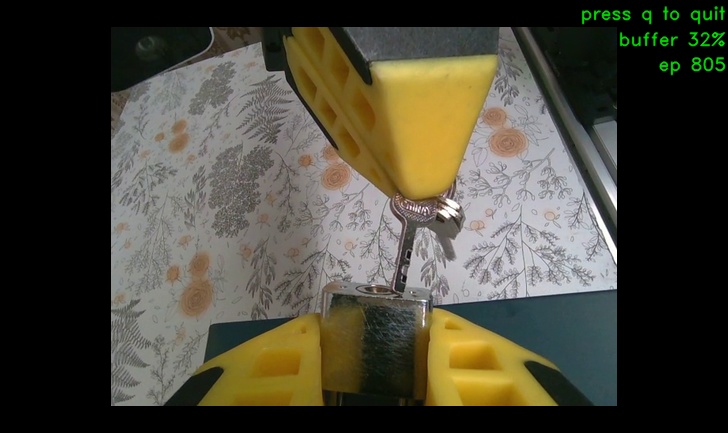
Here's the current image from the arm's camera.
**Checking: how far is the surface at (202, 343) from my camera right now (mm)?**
333

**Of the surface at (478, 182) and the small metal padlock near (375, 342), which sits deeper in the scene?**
surface at (478, 182)

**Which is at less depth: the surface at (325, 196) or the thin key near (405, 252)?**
thin key near (405, 252)

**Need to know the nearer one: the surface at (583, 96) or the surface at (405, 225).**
surface at (405, 225)

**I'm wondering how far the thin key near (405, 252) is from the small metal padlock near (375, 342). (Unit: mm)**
26

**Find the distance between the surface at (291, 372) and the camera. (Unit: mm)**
71

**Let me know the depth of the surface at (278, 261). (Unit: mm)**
353

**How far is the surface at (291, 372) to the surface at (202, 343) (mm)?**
325

